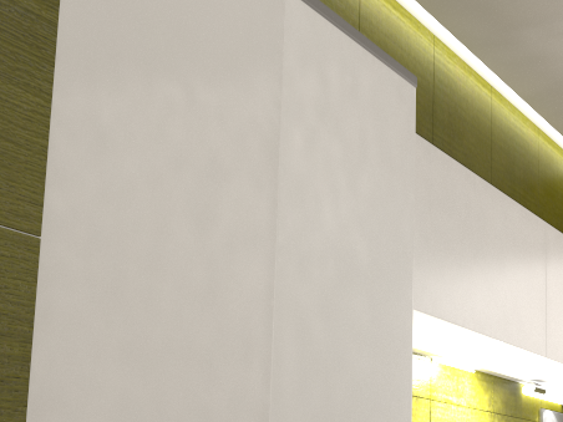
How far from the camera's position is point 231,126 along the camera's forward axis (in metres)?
1.74

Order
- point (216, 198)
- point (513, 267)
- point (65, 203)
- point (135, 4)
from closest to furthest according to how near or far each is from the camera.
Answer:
point (65, 203) → point (135, 4) → point (216, 198) → point (513, 267)

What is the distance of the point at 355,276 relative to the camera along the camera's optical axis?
6.72ft

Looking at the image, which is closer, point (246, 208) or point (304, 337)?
point (246, 208)

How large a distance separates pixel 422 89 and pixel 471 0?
0.35m

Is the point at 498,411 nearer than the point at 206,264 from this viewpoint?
No

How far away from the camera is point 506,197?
10.4 feet

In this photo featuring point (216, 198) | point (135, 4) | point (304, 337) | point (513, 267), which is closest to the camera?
point (135, 4)

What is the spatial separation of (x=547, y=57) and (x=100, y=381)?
2680 mm

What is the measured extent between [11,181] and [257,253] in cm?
54

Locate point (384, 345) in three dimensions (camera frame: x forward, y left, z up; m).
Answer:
(2.12, -0.20, -0.26)

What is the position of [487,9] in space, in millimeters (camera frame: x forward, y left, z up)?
(3392, -630, 614)

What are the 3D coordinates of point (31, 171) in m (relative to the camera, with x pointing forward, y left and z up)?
(1.35, 0.30, 0.05)

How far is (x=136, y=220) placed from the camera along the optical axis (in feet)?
4.97

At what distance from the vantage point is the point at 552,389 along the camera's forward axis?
14.0 feet

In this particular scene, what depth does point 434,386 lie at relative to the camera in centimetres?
342

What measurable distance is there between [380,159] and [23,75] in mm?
976

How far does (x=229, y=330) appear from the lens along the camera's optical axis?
1677 mm

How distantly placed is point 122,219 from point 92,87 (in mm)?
178

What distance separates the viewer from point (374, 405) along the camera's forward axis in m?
2.06

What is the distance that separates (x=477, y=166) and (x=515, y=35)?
536mm

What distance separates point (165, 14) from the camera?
1623 mm

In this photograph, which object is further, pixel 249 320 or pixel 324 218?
pixel 324 218
